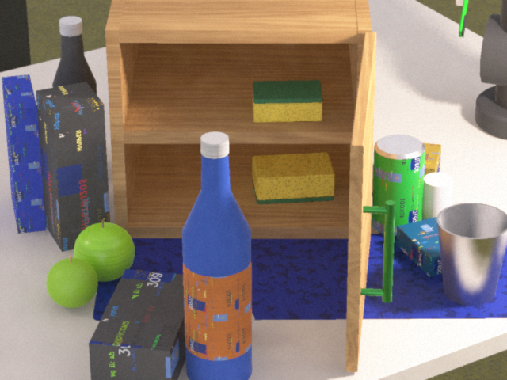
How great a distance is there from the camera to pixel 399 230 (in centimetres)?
224.1

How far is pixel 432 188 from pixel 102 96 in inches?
24.87

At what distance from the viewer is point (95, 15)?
4.863 m

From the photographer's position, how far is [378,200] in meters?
2.260

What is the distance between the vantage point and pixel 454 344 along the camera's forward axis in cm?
205.5

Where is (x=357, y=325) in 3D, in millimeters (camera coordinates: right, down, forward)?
(118, 154, 1970)

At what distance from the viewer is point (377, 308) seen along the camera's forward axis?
6.972ft

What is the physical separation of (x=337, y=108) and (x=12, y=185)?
444 mm

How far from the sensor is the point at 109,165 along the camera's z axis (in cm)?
246.2

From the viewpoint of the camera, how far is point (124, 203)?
225.3cm

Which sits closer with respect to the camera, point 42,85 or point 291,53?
point 291,53

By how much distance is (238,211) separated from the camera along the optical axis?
1903 millimetres

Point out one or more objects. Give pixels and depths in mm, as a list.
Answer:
- cylinder (436,194): 2258 mm
- box (141,329): 1977 mm

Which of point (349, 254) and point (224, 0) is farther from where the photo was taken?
point (224, 0)

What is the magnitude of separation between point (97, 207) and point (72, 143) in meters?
0.101

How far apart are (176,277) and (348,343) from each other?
23.2 cm

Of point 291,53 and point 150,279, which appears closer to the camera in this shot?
point 150,279

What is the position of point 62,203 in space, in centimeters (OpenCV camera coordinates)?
(-24.3, 1.8, 221.7)
